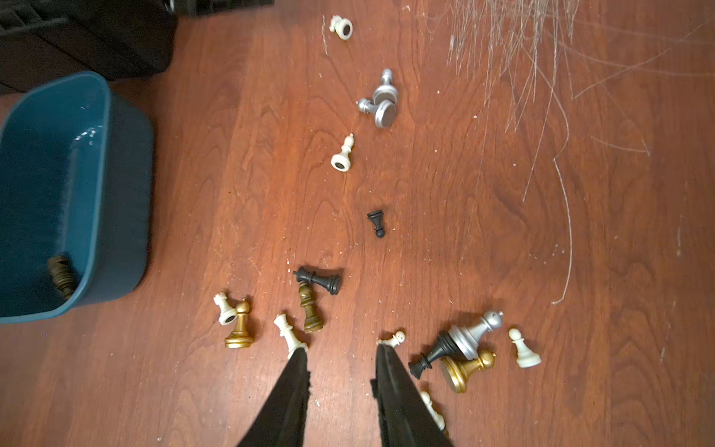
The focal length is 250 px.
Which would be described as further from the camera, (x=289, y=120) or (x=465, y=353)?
(x=289, y=120)

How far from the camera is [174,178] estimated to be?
30.1 cm

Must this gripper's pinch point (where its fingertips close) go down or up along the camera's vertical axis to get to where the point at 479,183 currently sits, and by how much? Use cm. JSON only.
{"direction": "up", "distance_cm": 8.2}

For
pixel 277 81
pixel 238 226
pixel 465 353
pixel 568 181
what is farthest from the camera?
pixel 277 81

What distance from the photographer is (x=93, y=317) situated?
0.291 meters

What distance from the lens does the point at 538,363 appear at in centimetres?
18.5

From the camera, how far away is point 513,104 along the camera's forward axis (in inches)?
9.17

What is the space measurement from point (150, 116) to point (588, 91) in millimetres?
483

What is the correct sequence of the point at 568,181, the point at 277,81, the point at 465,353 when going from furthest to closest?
1. the point at 277,81
2. the point at 568,181
3. the point at 465,353

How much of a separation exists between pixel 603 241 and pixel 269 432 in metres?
0.266

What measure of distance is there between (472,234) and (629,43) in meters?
0.210

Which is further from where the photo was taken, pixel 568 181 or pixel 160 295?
pixel 160 295

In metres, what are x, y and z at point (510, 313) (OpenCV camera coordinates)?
(0.135, 0.071, 0.205)

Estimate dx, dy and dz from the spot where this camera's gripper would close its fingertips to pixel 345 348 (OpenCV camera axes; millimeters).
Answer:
(-2, 58, 132)

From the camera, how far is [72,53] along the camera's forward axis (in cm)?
30.5

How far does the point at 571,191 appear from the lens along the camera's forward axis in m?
0.211

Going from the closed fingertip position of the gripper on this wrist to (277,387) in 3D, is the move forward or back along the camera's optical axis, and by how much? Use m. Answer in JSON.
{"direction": "back", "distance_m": 0.022}

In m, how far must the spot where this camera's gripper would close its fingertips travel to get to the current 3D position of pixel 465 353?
0.134

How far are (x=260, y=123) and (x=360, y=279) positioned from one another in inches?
7.87

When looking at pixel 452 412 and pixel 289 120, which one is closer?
pixel 452 412

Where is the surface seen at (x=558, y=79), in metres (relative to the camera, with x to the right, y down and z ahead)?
(0.194, -0.119, 0.228)

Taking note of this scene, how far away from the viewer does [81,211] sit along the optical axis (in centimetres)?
32.1

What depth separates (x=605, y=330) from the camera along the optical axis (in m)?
0.190

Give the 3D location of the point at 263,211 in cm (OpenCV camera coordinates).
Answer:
(-8.8, -0.9, 26.9)

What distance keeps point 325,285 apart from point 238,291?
98mm

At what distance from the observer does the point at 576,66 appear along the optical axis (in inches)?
8.93

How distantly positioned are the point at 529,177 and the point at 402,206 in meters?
0.111
